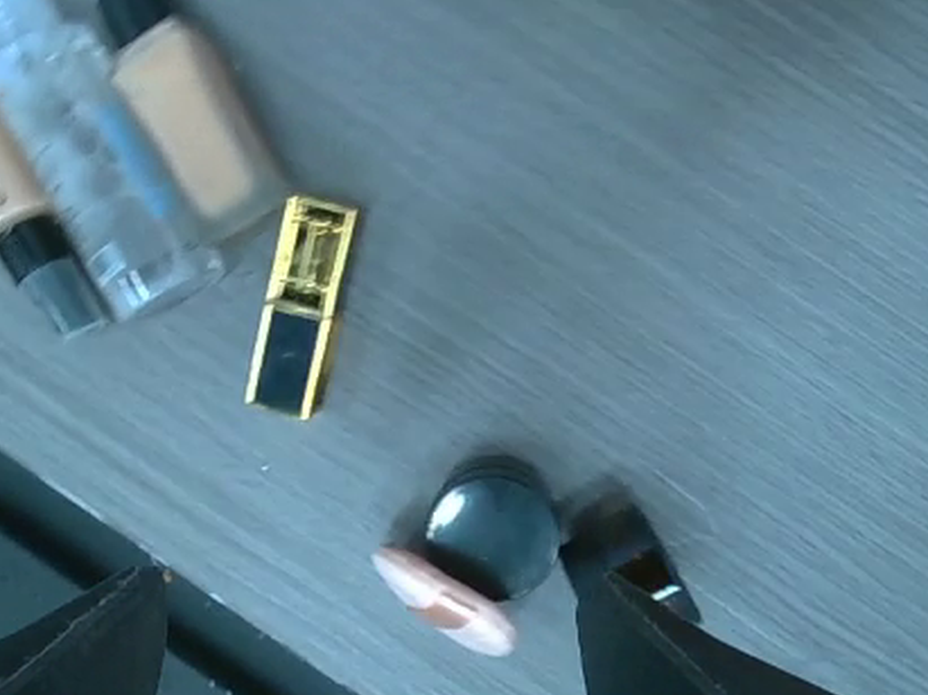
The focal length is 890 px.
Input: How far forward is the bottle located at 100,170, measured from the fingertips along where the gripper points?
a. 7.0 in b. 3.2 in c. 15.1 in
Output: a
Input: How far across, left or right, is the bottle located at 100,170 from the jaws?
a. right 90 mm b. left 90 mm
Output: b
